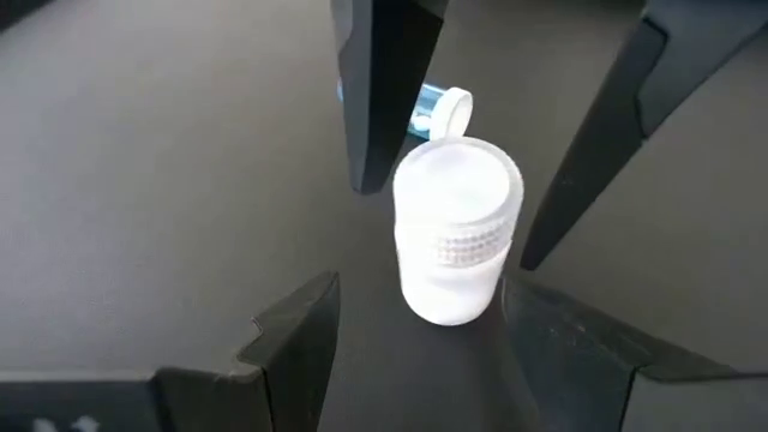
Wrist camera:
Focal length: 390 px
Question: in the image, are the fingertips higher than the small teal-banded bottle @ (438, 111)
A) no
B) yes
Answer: A)

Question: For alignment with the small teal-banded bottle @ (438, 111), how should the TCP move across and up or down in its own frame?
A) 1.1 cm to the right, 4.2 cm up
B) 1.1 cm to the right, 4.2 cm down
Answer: A)

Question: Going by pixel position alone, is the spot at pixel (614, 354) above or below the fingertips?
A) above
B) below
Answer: B)

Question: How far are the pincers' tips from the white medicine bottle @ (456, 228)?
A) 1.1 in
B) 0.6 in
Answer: A)

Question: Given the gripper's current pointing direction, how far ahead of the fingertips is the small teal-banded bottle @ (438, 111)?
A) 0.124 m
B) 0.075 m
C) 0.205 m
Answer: B)

